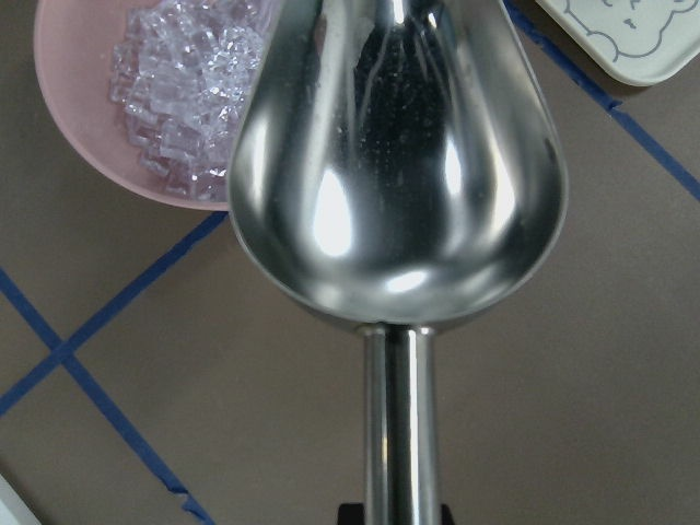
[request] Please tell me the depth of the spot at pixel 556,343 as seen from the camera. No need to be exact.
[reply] approximately 34 cm
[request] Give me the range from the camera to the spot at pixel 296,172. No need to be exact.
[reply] approximately 17 cm
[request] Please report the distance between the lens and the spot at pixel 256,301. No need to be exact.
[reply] approximately 35 cm
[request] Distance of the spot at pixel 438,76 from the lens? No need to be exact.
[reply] approximately 18 cm
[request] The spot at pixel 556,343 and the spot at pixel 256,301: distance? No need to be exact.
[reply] approximately 21 cm
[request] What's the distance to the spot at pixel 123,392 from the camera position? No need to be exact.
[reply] approximately 34 cm
